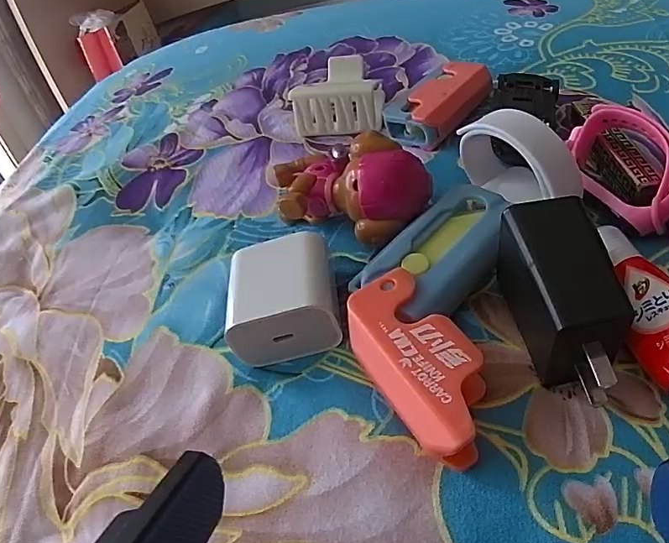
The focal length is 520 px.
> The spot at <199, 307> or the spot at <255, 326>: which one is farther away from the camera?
spot at <199, 307>
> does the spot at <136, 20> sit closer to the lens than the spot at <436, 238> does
no
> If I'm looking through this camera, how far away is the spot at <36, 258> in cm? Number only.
30.4
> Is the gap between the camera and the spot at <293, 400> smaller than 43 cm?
yes
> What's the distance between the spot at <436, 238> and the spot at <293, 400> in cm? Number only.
8.2
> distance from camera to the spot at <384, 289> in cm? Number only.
18.2
